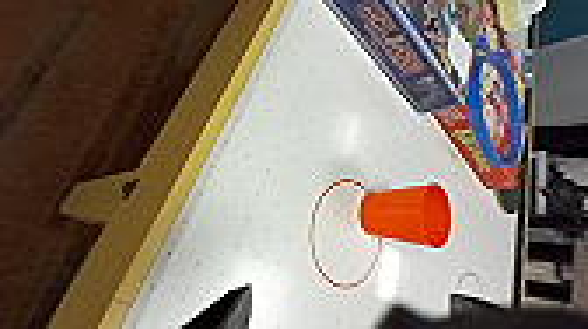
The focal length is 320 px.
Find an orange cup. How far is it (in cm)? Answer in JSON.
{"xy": [404, 215], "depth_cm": 33.7}
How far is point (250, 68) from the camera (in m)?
0.285
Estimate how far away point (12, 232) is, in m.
0.753
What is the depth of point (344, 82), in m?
0.399
